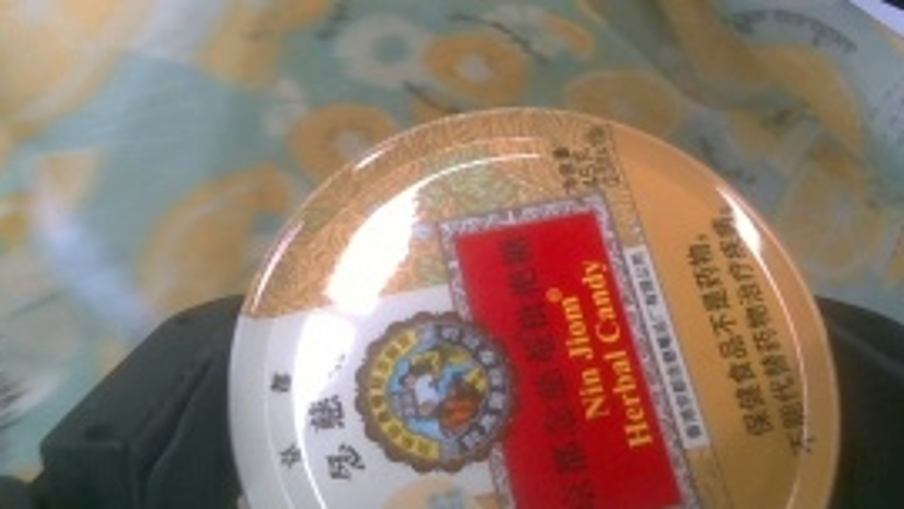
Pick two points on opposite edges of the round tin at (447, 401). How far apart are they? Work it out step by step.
Real span ≈ 5.9 cm
Endpoints: (232, 401), (835, 401)
Span in the image = 835 − 232 = 603 px
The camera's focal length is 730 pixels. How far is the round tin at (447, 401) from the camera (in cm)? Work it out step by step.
Distance = focal length × real span ÷ span in the image = 730 × 5.9 ÷ 603 = 7.1 cm
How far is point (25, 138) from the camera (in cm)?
26.6
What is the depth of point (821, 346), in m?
0.072
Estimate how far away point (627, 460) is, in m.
0.068
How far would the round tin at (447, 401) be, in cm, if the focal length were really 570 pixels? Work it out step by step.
Distance = focal length × real span ÷ span in the image = 570 × 5.9 ÷ 603 = 5.6 cm
